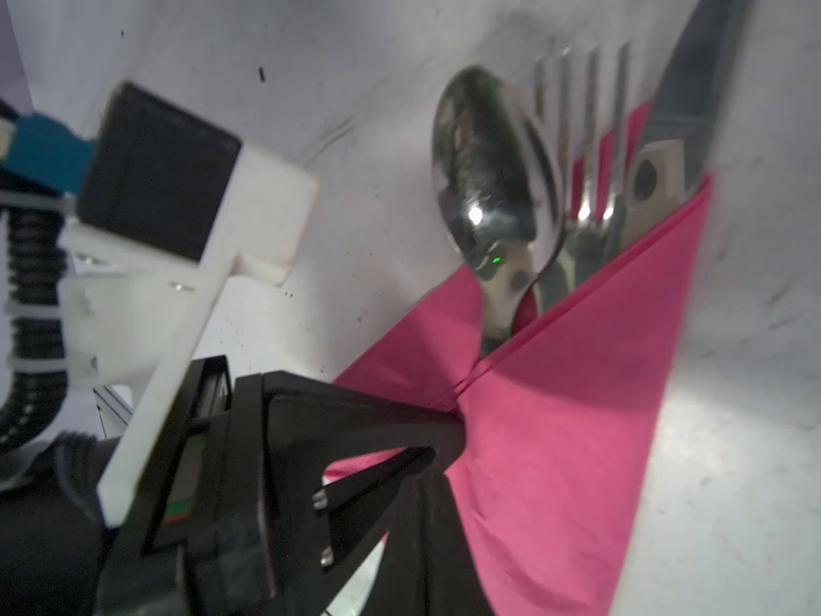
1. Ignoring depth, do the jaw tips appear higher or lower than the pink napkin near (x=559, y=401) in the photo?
The jaw tips are lower in the photo.
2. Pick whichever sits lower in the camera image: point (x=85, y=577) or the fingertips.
Point (x=85, y=577) is lower in the camera image.
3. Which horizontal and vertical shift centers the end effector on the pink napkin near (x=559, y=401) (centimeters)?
Adjust 4.6 centimeters right and 0.7 centimeters up.
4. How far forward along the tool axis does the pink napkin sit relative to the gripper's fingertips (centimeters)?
Something like 2.5 centimeters.
